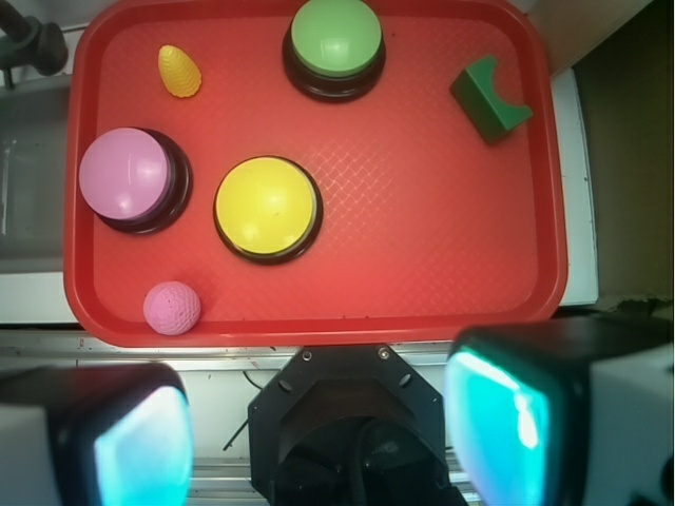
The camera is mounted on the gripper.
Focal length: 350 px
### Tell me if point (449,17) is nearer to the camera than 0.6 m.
Yes.

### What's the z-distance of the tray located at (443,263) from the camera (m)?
~0.284 m.

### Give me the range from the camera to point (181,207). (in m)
~0.274 m.

